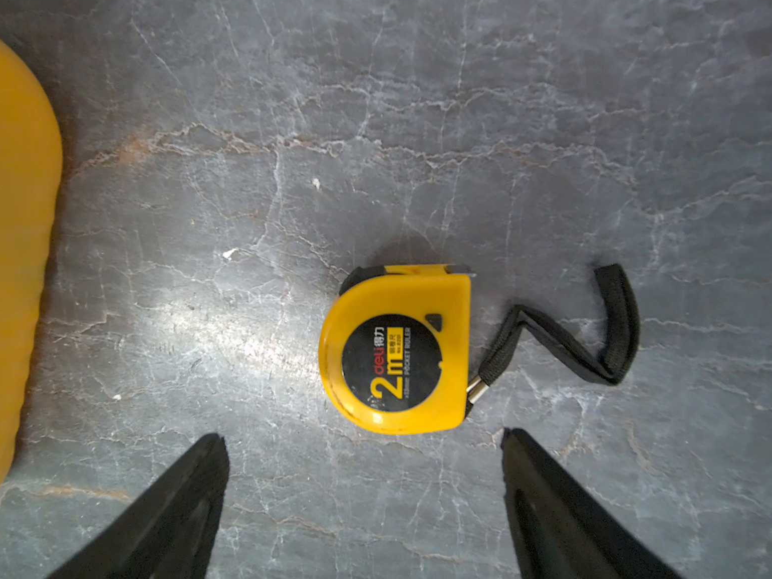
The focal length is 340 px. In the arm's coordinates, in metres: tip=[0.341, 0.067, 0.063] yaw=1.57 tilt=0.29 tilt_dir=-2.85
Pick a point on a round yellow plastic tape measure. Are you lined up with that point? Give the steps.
Round yellow plastic tape measure: pixel (392, 354)
Spot straight below the gripper: (370, 402)
Gap right in the picture ≈ 0.008 m
Gap up in the picture ≈ 0.018 m
Picture right, in the arm's axes = (cos(yaw), sin(yaw)) = (cos(1.57), sin(1.57)) = (0.001, 1.000)
Picture up, in the arm's axes = (-sin(yaw), cos(yaw)) = (-1.000, 0.001)
Move = gap right × picture right + gap up × picture up = 0.008 × (0.001, 1.000) + 0.018 × (-1.000, 0.001) = (-0.018, 0.008) m
Goal = tip + move = (0.341, 0.067) + (-0.018, 0.008) = (0.323, 0.075) m
Distance to move = √((-0.018)² + 0.008²) = 0.01970 m
Lined up (within 0.02 m)? 0.01970 < 0.02, so yes
